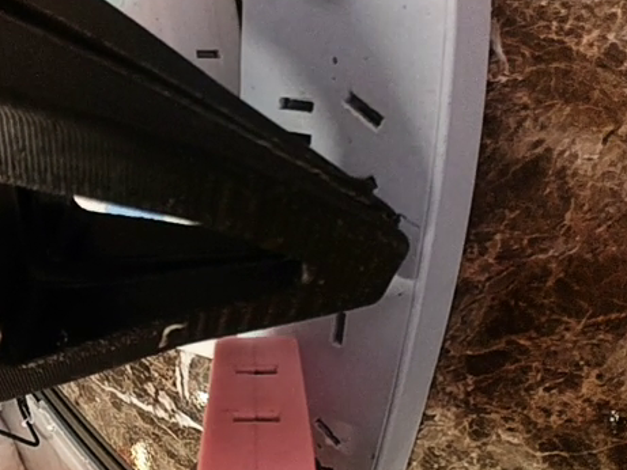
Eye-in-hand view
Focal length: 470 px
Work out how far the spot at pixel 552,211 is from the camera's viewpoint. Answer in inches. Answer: 3.4 inches
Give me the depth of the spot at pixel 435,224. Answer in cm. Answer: 7.4 centimeters
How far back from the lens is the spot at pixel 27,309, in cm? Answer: 6.4 centimeters
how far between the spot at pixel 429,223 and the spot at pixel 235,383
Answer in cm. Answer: 4.3 centimeters
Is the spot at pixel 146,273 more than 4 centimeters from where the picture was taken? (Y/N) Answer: Y
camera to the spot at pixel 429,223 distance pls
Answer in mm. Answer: 74 millimeters
